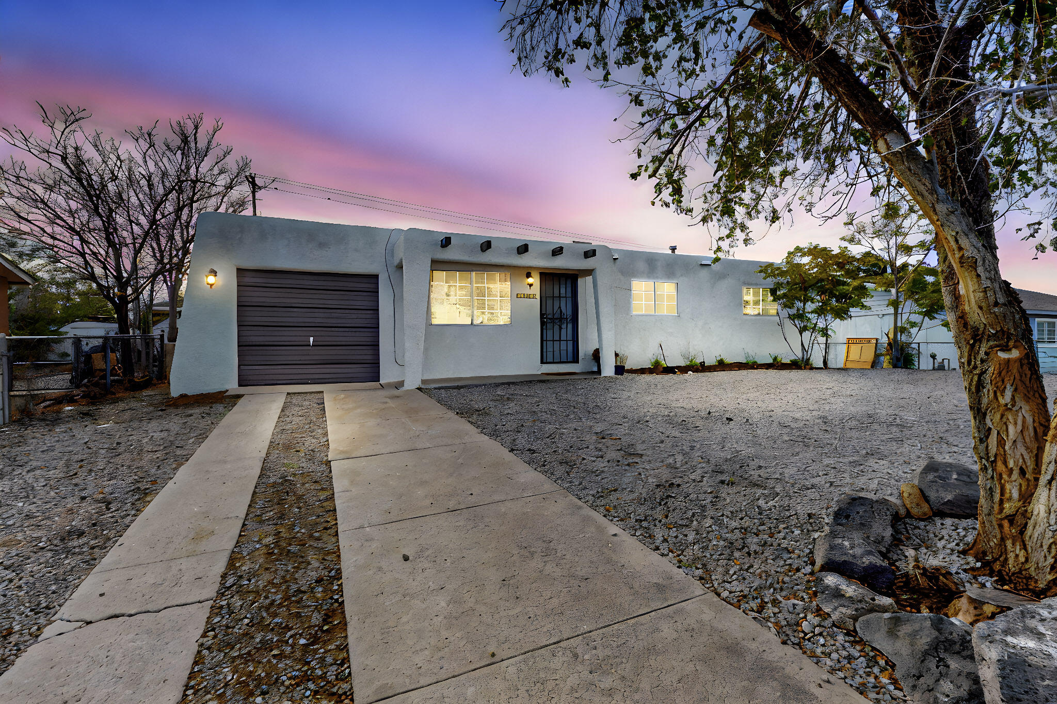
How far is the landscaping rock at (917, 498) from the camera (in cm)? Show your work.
Edge pixels: (904, 483), (924, 518)
Physical size ≈ 23.7 cm
Apparent size = √((924 − 904)² + (518 − 483)²) = 40 px
Focal length ≈ 420 px
Depth = focal length × physical size ÷ apparent size = 420 × 23.7 ÷ 40 = 248.8 cm
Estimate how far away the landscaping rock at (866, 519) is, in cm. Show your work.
Edge pixels: (829, 510), (892, 536)
Physical size ≈ 36.4 cm
Apparent size = √((892 − 829)² + (536 − 510)²) = 68 px
Depth = focal length × physical size ÷ apparent size = 420 × 36.4 ÷ 68 = 224.8 cm
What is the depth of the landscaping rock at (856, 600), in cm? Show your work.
Edge pixels: (817, 573), (896, 611)
Physical size ≈ 35.2 cm
Apparent size = √((896 − 817)² + (611 − 573)²) = 88 px
Depth = focal length × physical size ÷ apparent size = 420 × 35.2 ÷ 88 = 168.0 cm
